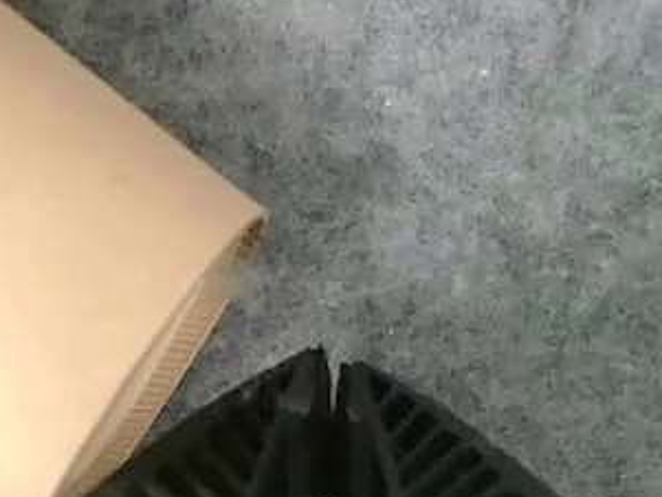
Camera-to-surface at (293, 253) range (inches)? Leave out the unit.
5.8
From where the camera stands, is the surface at (161, 454) or the surface at (196, 20) closer?
surface at (161, 454)
Need to know if the surface at (306, 495) is further from the camera than the surface at (352, 212). (Y/N)
N.
Check: the surface at (335, 150) nearer than 10 inches to camera? (Y/N)
Y.
From the viewpoint of this shot, is the surface at (487, 405) under 10 inches away? (Y/N)
Y.
how far apart the surface at (487, 405) and the surface at (335, 150)
Measure in inches. Leave out the unit.
1.7
